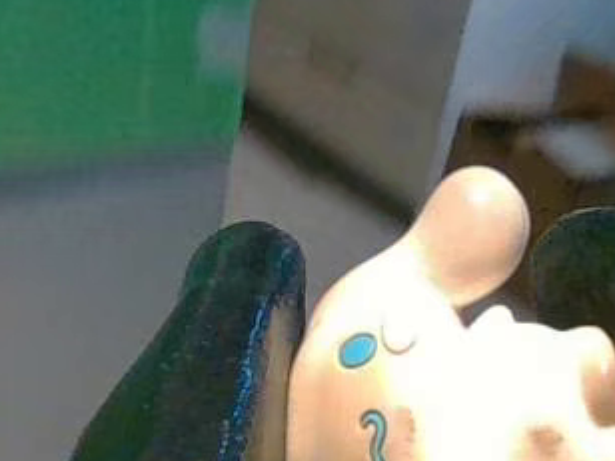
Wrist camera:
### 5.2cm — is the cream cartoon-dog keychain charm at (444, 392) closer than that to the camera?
no

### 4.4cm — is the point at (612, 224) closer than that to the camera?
no

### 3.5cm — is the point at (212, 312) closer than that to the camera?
no

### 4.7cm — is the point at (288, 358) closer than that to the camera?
no

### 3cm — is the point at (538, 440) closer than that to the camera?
no

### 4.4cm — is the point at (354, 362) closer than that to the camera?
no

